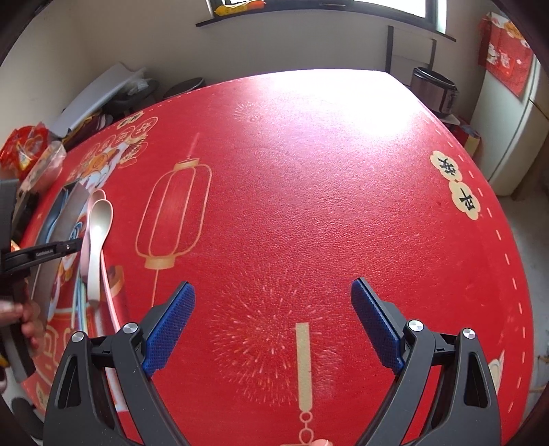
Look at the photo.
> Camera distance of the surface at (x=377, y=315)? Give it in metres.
0.080 metres.
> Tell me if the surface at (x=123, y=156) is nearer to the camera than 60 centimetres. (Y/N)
Y.
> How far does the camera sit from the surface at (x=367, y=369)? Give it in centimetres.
11.6 centimetres.
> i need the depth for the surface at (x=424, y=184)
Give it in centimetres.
19.0 centimetres.
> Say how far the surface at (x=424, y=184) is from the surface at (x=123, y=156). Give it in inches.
19.4 inches.
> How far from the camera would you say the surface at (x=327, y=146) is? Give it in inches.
9.4 inches.
